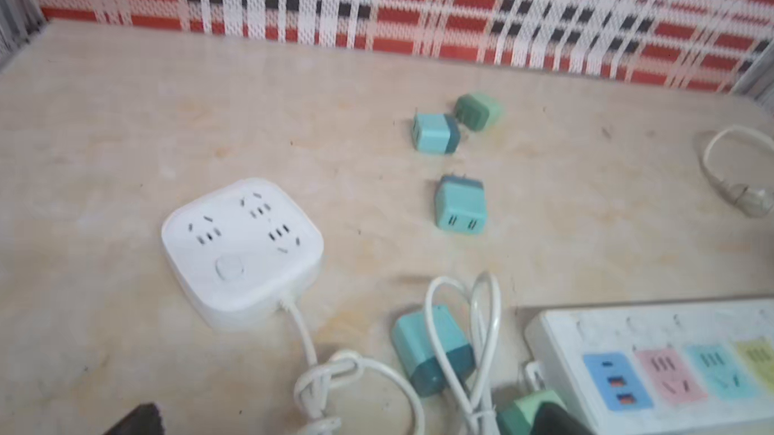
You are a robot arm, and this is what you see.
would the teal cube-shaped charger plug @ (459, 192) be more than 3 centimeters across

yes

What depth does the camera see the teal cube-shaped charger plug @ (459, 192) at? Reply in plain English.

I'd estimate 34.7 centimeters.

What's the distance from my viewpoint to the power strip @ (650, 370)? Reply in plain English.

About 25.1 centimeters.

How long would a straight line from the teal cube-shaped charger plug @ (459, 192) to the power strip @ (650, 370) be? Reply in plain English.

The distance is about 17.8 centimeters.

